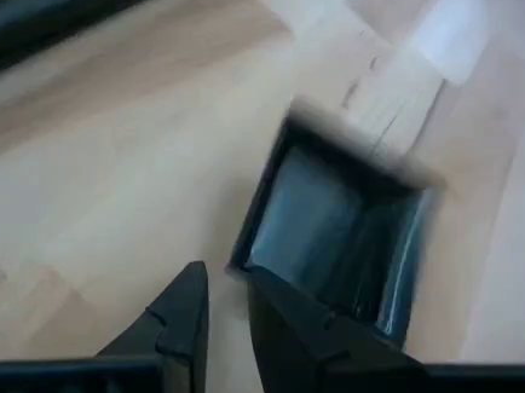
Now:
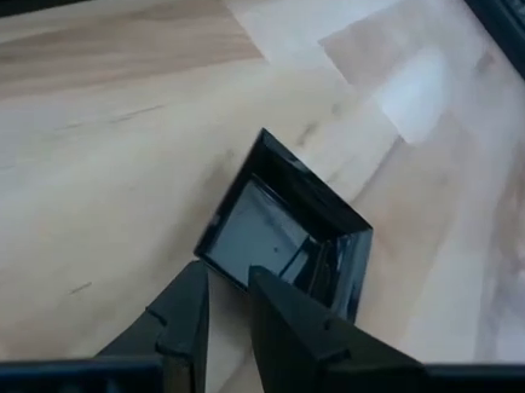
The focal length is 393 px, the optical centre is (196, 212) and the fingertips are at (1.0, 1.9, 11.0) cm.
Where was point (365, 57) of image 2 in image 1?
[394, 5]
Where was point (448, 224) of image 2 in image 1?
[512, 157]
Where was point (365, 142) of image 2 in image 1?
[410, 90]
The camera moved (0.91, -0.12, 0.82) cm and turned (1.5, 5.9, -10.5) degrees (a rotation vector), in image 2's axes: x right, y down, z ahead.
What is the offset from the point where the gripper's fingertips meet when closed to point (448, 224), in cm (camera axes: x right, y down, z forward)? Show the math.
In image 1: (512, 157)
Lens distortion: small
Corrected for the turn = (512, 157) rotated by (-1.5, -5.9, 10.5) degrees = (453, 222)
Parallax in x = 453 - 448 = 5 px, too small to triangulate
Depth ~ 22.2 cm
Right of the camera = (x - centre x) * depth / focal length = (448 - 196) * 22.2 / 393 = 14.2 cm
Down from the camera = (y - centre y) * depth / focal length = (224 - 212) * 22.2 / 393 = 0.7 cm
From the fingertips = (right, down, depth) - fingertips = (14.2, 0.7, 22.2) - (1.0, 1.9, 11.0) = (13.2, -1.2, 11.2) cm
Between the fingers? no
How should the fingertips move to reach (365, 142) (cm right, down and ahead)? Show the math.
In image 1: (410, 90)
Lens distortion: small
Corrected for the turn = (410, 90) rotated by (-1.5, -5.9, 10.5) degrees = (375, 142)
Parallax in x = 375 - 365 = 10 px
Pixels from centre = 375 - 196 = 179 px
Depth = (focal length * move right - pixels from centre * move ahead) / parallax = (393 * 0.91 - 179 * 0.82) / 10 = (357.63 - 146.78) / 10 = 210.85 / 10 = 21.1 cm
Right of the camera = (x - centre x) * depth / focal length = (365 - 196) * 21.1 / 393 = 9.1 cm
Down from the camera = (y - centre y) * depth / focal length = (142 - 212) * 21.1 / 393 = -3.8 cm
From the fingertips = (right, down, depth) - fingertips = (9.1, -3.8, 21.1) - (1.0, 1.9, 11.0) = (8.1, -5.7, 10.1) cm
Between the fingers? no
